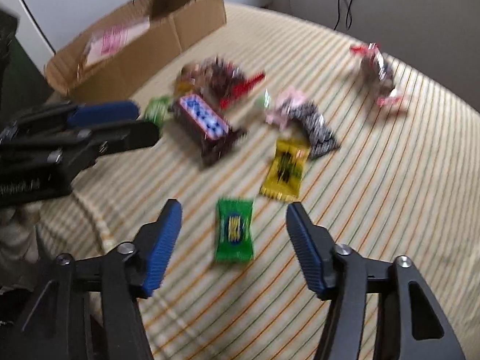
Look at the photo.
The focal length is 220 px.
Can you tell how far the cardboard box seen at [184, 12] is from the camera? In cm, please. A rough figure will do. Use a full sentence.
From where the picture was taken, the cardboard box seen at [184, 12] is about 23cm away.
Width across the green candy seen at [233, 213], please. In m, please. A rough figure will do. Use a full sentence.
The span of the green candy seen at [233, 213] from edge to edge is 0.02m.
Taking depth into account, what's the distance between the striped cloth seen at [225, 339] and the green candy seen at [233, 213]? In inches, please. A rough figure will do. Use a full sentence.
As the crow flies, the striped cloth seen at [225, 339] to the green candy seen at [233, 213] is 4in.
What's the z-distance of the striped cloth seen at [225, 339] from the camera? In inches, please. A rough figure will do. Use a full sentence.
Along the camera's viewing axis, the striped cloth seen at [225, 339] is 4in out.
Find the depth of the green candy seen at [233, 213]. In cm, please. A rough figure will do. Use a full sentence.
From where the picture was taken, the green candy seen at [233, 213] is about 15cm away.
